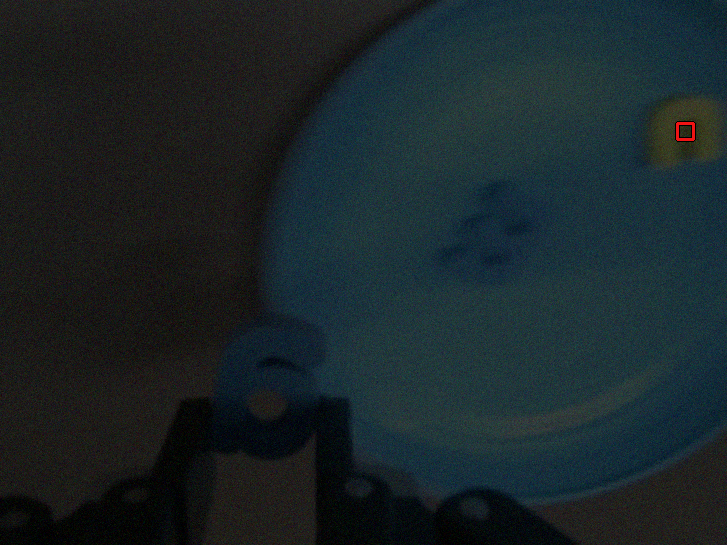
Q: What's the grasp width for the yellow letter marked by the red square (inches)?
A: 1.1
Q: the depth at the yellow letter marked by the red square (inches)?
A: 9.2
